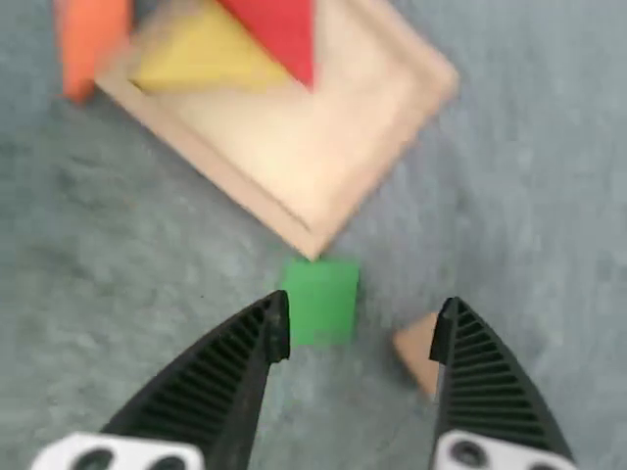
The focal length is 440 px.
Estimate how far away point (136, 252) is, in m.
0.191
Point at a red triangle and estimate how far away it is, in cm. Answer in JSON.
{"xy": [279, 23], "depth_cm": 20.2}
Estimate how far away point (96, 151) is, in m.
0.189
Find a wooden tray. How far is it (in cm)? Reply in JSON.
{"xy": [299, 154], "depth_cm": 20.9}
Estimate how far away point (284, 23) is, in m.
0.202
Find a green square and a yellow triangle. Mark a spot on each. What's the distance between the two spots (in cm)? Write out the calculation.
Green square: at (320, 288), depth ≈ 20.0 cm
Yellow triangle: at (208, 51), depth ≈ 19.4 cm
Gap across the image ≈ 11.6 cm
Depth gap = 20.0 - 19.4 = 0.6 cm
Total distance = sqrt(gap across the image^2 + depth gap^2) = sqrt(11.6^2 + 0.6^2) = 11.6 cm
